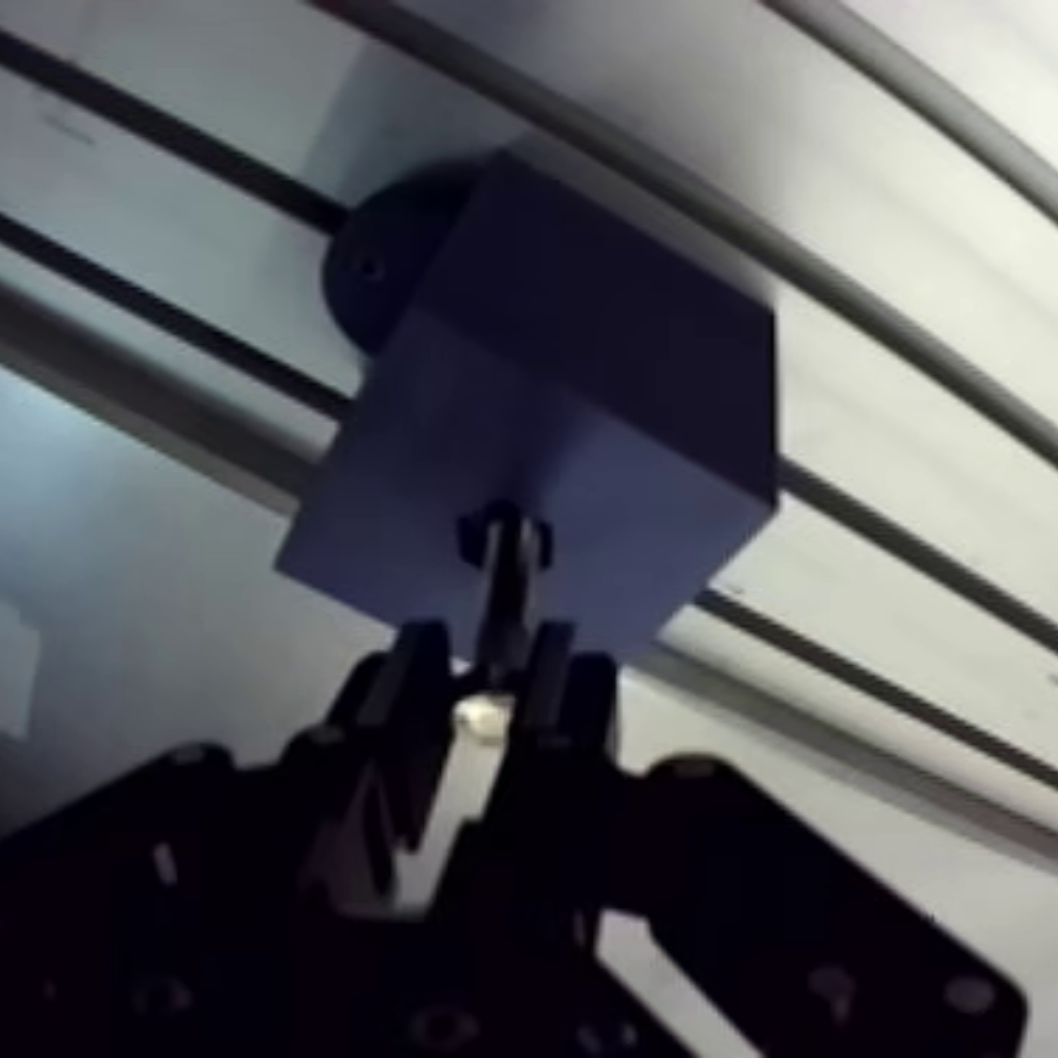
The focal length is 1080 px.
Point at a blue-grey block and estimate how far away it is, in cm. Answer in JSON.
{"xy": [566, 395], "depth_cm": 18.0}
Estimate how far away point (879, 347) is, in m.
0.250
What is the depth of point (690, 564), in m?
0.205
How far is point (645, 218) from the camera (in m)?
0.230
